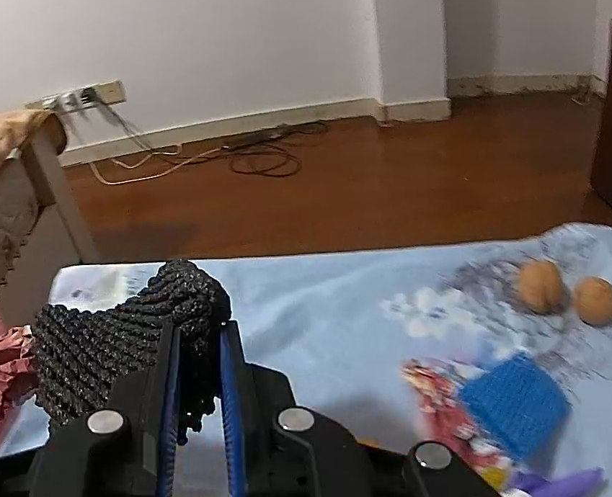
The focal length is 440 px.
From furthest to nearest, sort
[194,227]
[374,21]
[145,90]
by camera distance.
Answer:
[145,90], [374,21], [194,227]

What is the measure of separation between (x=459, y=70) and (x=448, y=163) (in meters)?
0.625

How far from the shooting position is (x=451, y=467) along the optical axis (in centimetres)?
7.2

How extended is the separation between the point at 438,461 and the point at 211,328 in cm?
7.4

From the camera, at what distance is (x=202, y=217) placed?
132.6cm

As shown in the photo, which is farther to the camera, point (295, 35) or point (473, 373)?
point (295, 35)

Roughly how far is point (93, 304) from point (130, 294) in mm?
33

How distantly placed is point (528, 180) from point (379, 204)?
21.80 inches

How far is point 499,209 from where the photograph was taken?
4.129 feet

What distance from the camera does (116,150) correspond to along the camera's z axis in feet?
5.472

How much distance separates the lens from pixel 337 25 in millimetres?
1535

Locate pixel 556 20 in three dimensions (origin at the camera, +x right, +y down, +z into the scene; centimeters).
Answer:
(126.8, -102.2, 167.4)

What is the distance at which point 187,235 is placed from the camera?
4.142ft

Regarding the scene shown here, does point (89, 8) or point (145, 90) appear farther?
point (145, 90)

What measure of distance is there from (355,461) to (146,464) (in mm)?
37

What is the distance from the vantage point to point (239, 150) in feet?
5.323

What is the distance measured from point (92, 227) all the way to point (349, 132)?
1.005 m

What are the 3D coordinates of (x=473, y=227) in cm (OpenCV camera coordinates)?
(48.3, -5.2, 120.2)

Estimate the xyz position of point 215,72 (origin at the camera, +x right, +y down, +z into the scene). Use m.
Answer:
(-0.327, -0.675, 1.580)

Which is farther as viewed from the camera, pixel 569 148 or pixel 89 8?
pixel 569 148

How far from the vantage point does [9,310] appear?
678 mm

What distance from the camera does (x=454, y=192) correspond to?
1338mm

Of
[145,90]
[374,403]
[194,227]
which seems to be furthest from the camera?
[145,90]
